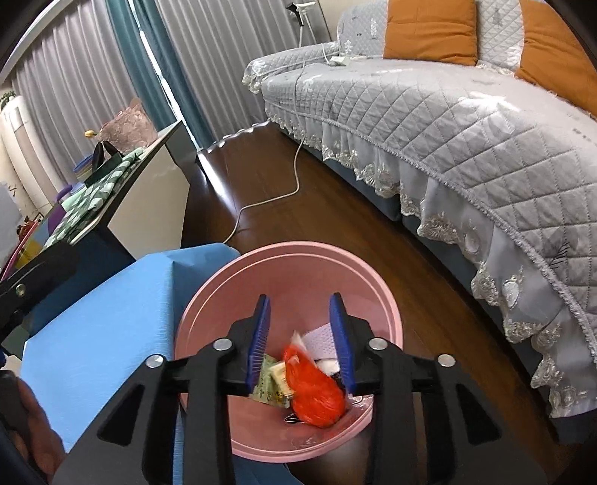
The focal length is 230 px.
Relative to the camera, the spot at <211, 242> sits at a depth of 81.8 cm.
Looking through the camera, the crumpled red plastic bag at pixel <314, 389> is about 27.2 cm away.
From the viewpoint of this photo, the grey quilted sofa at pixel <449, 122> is 23.6 cm away.
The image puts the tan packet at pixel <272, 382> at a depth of 29.9 cm.
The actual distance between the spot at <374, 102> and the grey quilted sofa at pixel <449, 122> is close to 18.6 cm.
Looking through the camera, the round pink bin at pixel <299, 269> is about 30.7 cm away.
